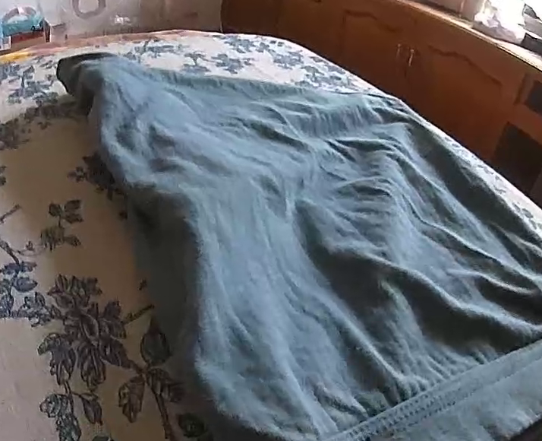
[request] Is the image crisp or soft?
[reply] Somewhat soft and grainy
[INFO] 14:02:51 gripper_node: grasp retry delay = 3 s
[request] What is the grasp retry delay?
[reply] 3 s
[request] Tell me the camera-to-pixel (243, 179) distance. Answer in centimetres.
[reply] 19.8 cm
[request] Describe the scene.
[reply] A wrinkled blue-green piece of fabric, possibly a garment, lies spread over a surface covered in cream cloth with a dark floral pattern. Brown wooden cabinetry runs along the upper right, with some bright, unclear items near the top edges.
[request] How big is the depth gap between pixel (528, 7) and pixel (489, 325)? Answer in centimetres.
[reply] 114.4 cm
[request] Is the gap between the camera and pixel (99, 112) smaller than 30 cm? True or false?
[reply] True
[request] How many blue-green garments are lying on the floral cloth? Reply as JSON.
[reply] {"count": 1}
